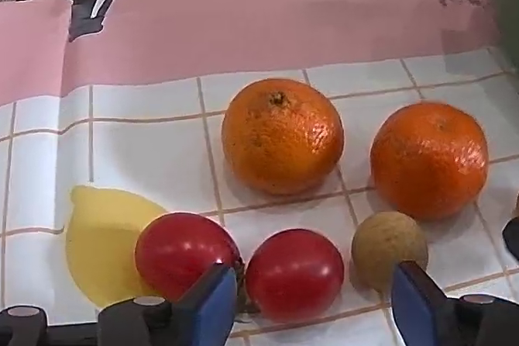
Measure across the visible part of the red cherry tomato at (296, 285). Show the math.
Real size ≈ 3.0 cm
Opposite edges: (289, 229), (301, 320)
Size in the image = √((301 − 289)² + (320 − 229)²) = 92 px
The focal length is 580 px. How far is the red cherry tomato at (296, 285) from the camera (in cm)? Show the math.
Distance = focal length × real size ÷ size in the image = 580 × 3.0 ÷ 92 = 18.9 cm
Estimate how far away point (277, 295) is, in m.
0.177
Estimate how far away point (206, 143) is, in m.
0.237
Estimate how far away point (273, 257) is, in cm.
18.0
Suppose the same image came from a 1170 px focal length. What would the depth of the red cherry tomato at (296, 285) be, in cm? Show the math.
Distance = focal length × real size ÷ size in the image = 1170 × 3.0 ÷ 92 = 38.2 cm
